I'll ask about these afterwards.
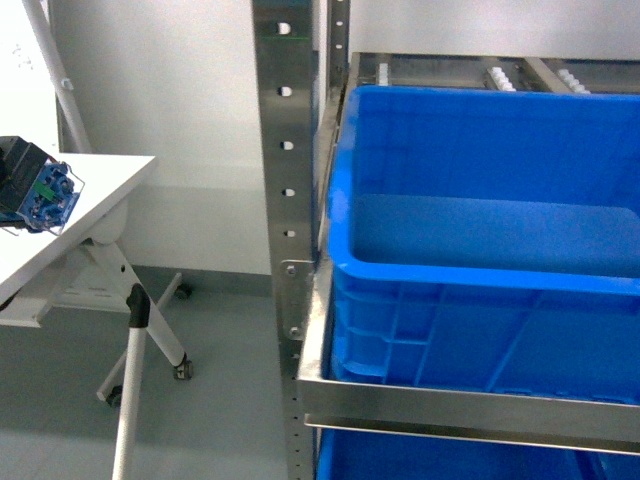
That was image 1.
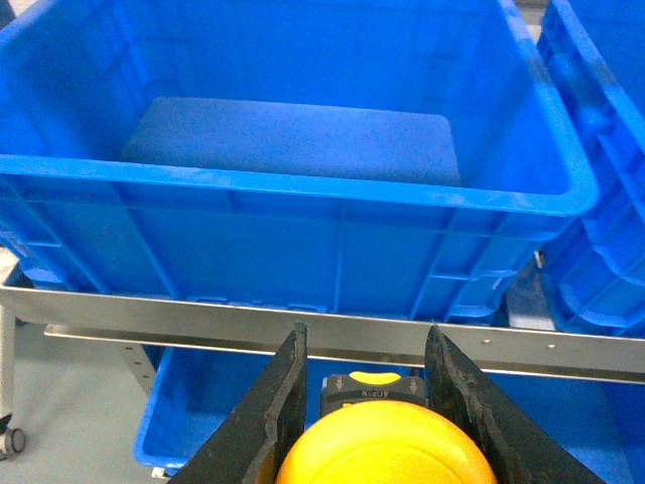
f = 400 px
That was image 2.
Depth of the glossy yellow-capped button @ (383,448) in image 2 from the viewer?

roughly 6.5 centimeters

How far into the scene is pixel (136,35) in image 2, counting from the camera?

roughly 48.2 centimeters

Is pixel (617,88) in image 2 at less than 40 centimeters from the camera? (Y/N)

Y

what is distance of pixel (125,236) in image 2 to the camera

roughly 27.7 centimeters

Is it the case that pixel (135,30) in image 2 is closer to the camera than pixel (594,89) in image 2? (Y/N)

N

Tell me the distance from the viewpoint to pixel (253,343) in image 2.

roughly 38.2 centimeters

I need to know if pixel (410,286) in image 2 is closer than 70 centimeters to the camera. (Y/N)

Y

